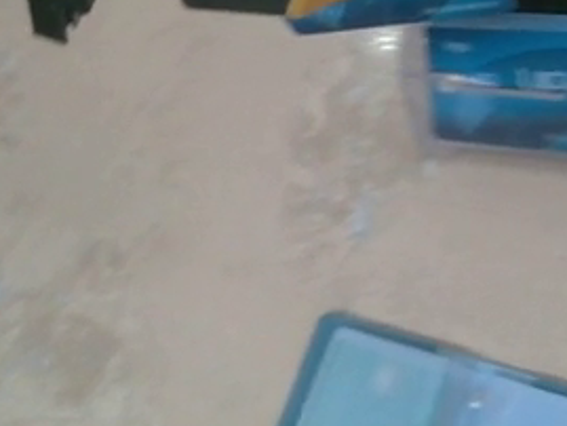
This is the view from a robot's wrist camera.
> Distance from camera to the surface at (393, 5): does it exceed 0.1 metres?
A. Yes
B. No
A.
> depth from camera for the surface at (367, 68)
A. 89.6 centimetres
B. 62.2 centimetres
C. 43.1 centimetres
C.
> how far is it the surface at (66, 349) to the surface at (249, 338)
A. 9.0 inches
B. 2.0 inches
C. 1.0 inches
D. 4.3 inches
D.
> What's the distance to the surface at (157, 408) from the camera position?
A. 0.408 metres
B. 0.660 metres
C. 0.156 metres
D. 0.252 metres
A.
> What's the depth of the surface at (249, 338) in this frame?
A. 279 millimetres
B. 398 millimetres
B.
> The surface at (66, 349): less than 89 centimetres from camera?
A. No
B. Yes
B.
